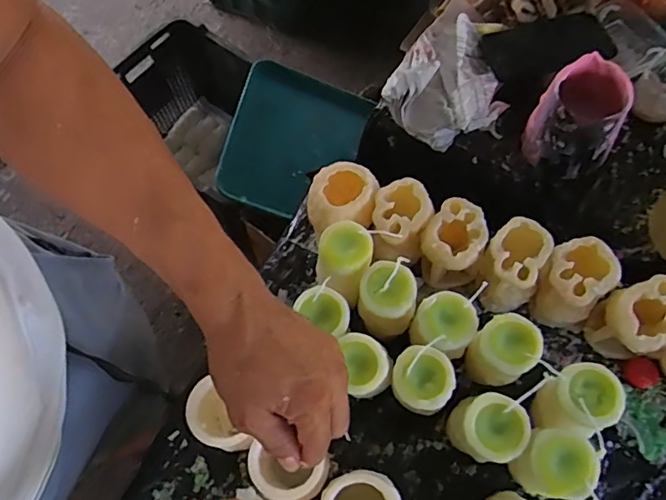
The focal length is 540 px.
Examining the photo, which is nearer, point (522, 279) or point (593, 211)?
point (522, 279)

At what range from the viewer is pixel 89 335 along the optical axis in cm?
48.1

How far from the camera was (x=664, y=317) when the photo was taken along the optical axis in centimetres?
50.0

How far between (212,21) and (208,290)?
5.921 feet

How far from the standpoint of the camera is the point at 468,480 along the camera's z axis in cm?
51.9

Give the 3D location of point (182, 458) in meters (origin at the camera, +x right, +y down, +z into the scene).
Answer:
(-0.148, 0.205, 0.531)

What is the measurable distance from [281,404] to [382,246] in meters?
0.245

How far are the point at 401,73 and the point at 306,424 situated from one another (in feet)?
1.556

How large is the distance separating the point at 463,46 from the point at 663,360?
1.411 feet

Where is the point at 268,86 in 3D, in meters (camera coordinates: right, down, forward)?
(-0.148, -0.379, 1.247)

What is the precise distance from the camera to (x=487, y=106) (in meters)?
0.651

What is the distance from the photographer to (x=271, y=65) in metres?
1.270

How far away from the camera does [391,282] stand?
483mm

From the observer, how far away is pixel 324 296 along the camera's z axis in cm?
48.2

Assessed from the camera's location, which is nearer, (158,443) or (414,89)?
(158,443)

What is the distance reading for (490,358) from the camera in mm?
466

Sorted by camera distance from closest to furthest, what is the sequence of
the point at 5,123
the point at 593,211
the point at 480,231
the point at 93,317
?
the point at 5,123
the point at 93,317
the point at 480,231
the point at 593,211

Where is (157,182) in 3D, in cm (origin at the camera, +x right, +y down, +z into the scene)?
(-11.7, -4.5, 36.0)

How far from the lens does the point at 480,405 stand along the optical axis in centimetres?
44.4

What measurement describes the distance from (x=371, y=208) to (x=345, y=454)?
24.7 cm

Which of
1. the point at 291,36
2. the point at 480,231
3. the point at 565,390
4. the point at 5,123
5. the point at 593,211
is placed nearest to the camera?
the point at 5,123

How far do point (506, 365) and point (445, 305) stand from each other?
0.072 metres

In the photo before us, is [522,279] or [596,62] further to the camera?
[596,62]
